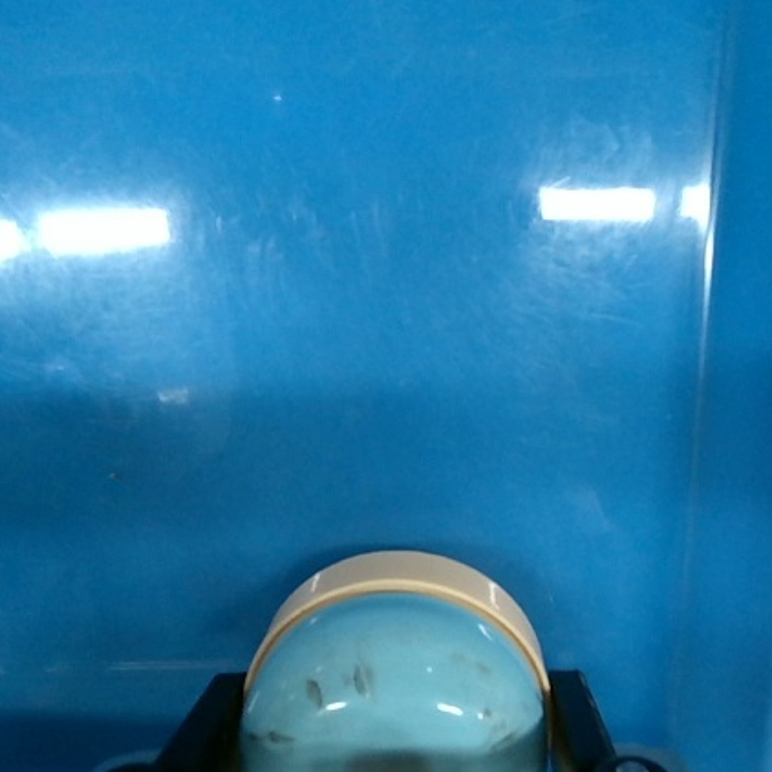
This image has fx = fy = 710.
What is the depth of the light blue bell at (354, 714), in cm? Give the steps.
Physical size ≈ 5.6 cm
Edge pixels: (242, 714), (551, 714)
Size in pixels = 551 - 242 = 309 px
Depth = focal length · physical size / size in pixels = 710 · 5.6 / 309 = 12.9 cm
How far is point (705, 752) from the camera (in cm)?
15.6
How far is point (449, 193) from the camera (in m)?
0.148
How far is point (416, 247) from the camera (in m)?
0.149
